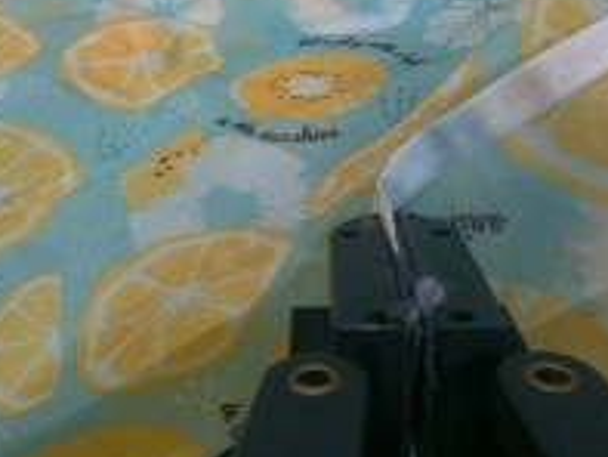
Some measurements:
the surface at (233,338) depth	0.172 m
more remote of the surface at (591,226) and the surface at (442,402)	the surface at (591,226)
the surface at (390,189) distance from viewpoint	0.146 m
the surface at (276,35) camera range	0.233 m
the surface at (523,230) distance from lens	0.150 m
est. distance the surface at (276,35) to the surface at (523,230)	0.123 m
